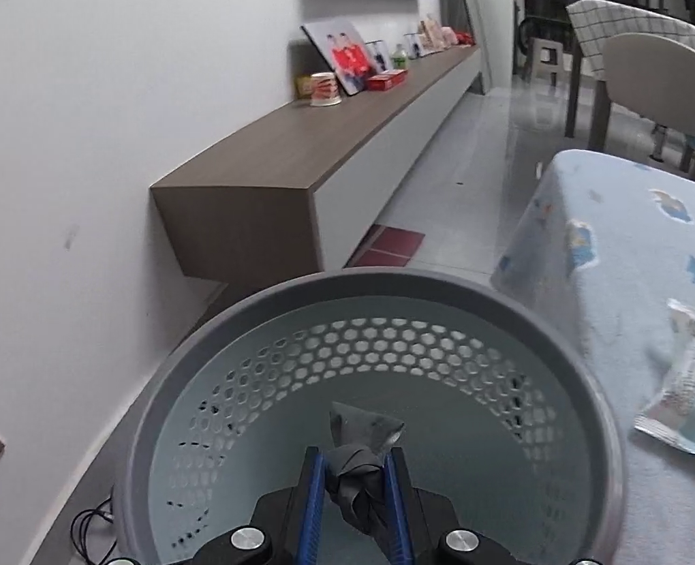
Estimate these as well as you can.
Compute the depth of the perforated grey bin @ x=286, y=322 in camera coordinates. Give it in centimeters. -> 28.8
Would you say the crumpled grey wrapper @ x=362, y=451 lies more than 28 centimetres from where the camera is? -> No.
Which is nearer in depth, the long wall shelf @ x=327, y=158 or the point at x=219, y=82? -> long wall shelf @ x=327, y=158
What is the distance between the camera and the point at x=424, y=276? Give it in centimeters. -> 27.4
